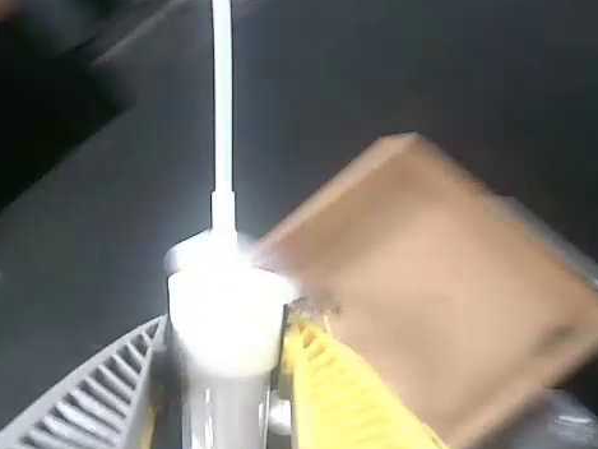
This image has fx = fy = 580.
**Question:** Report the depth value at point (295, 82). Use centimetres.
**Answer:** 50.5 cm.

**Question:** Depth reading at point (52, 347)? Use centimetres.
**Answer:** 50.1 cm.

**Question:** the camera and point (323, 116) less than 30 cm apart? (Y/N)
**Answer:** N.

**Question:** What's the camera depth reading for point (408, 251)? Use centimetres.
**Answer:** 39.7 cm.

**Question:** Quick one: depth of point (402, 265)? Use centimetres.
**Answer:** 39.5 cm.

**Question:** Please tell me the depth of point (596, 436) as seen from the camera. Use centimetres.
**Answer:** 31.8 cm.

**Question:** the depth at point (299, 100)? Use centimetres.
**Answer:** 49.6 cm.

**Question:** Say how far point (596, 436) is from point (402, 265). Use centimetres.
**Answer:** 14.2 cm.

